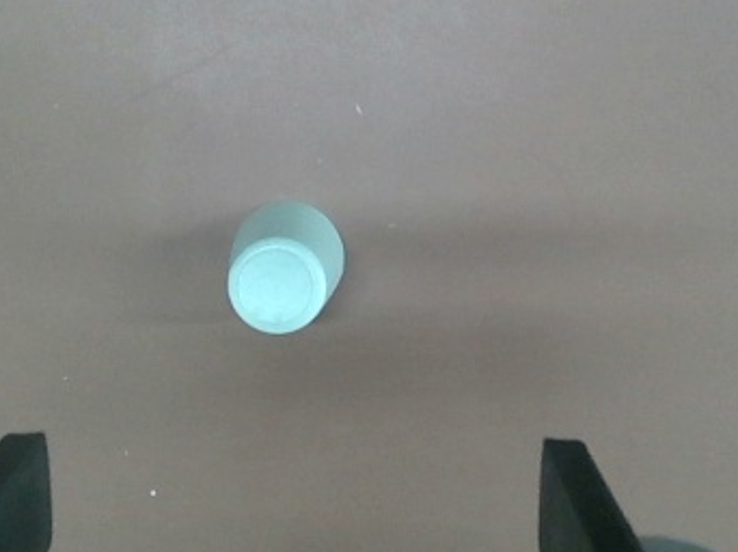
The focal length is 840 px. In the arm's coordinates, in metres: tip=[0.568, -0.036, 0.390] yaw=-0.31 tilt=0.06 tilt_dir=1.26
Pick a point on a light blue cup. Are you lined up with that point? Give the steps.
Light blue cup: at (290, 249)
Spot straight below the gripper: (338, 214)
Error right in the picture ≈ -0.026 m
Error up in the picture ≈ -0.008 m
Picture right, in the arm's axes = (cos(yaw), sin(yaw)) = (cos(-0.31), sin(-0.31)) = (0.952, -0.305)
Picture up, in the arm's axes = (-sin(yaw), cos(yaw)) = (0.305, 0.952)
Move = error right * picture right + error up * picture up = -0.026 * (0.952, -0.305) + (-0.008) * (0.305, 0.952) = (-0.027, 0.000) m
New position = tip + move = (0.568, -0.036) + (-0.027, 0.000) = (0.541, -0.036) m
Distance to move = sqrt((-0.027)^2 + 0.000^2) = 0.027 m
Lined up (within 0.02 m)? 0.027 >= 0.02, so no
